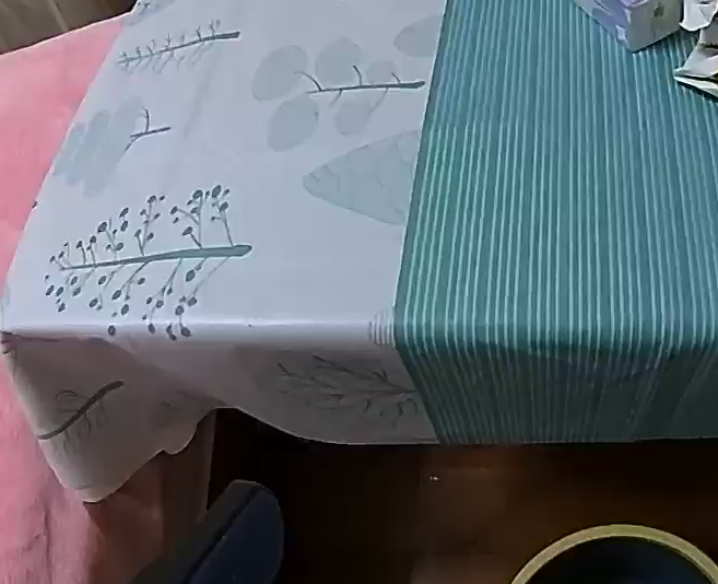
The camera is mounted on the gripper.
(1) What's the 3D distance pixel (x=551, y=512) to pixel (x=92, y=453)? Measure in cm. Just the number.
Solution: 61.9
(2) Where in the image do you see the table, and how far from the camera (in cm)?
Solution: (x=208, y=172), 34.6 cm
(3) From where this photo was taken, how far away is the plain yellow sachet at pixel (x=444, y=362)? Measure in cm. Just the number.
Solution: not in frame
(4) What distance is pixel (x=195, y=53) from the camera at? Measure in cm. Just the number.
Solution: 40.2
